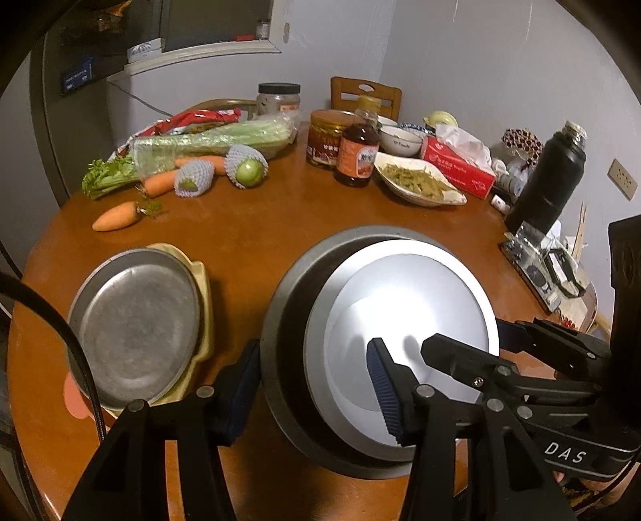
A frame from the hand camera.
Under 2.6 in from the camera, pixel (416, 283)? Answer yes or no. -> No.
Which is farther away in this picture, pixel (203, 121) or pixel (234, 469)? -> Pixel (203, 121).
Seen from the camera, which is farther off, pixel (369, 211) or pixel (214, 326)? -> Pixel (369, 211).
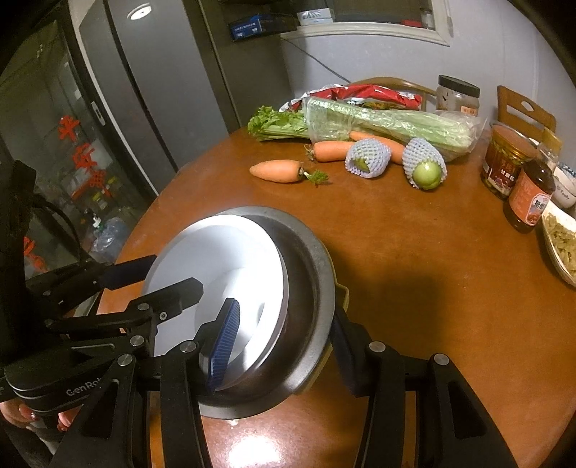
Under 7.9 in from the camera, pixel (163, 278)? Answer yes or no. -> Yes.
Which is farther away in this picture, pixel (123, 338) or pixel (189, 137)? -> Pixel (189, 137).
Seen from the camera, which is farther off, pixel (332, 200) or pixel (106, 251)? -> Pixel (106, 251).
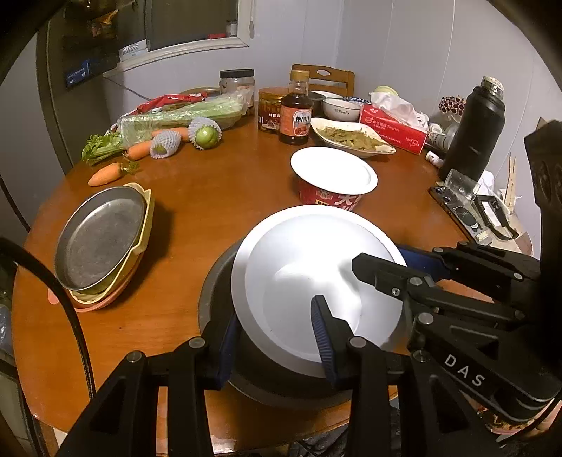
Under 7.1 in from the camera, pixel (422, 156)? Answer yes or no. -> No.
Which is farther away in this picture, pixel (278, 303) or pixel (271, 194)? -> Pixel (271, 194).
Seen from the camera, which is farther off, pixel (135, 186) or pixel (432, 303)? -> Pixel (135, 186).
